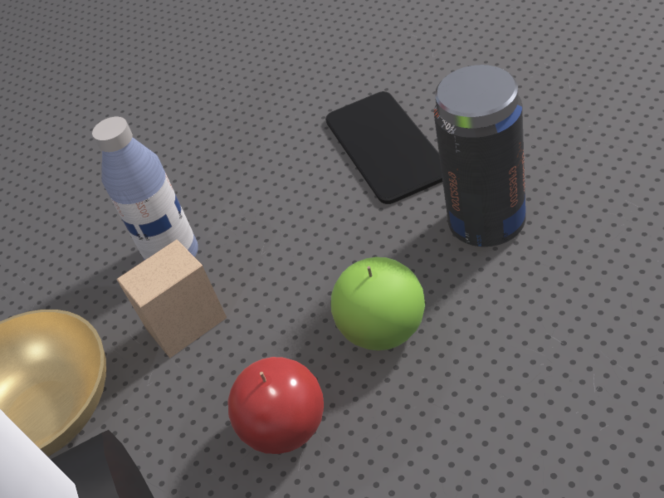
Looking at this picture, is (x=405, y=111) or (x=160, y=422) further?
(x=405, y=111)

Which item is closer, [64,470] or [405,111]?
[64,470]

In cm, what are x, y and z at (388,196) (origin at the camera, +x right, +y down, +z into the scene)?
(5.3, -5.0, 78.8)

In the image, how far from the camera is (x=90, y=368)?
2.324 ft

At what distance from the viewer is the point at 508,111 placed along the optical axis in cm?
62.9

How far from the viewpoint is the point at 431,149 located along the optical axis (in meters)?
0.820

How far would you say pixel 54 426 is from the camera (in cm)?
68.9

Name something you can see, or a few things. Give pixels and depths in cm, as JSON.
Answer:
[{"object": "box", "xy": [173, 297], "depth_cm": 68.2}, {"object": "bottle", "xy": [141, 190], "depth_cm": 71.2}]

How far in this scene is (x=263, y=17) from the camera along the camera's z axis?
1062 mm

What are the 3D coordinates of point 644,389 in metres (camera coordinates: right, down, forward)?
(0.230, 0.104, 0.612)

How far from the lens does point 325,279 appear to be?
0.744 meters

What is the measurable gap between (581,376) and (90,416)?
1.253 feet

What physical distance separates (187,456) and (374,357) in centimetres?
16.8

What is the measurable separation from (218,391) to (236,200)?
8.90 inches

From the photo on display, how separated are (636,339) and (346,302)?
225mm

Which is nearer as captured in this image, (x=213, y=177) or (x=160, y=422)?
(x=160, y=422)

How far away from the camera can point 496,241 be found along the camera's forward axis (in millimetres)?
721

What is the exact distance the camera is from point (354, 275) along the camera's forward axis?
0.650 metres
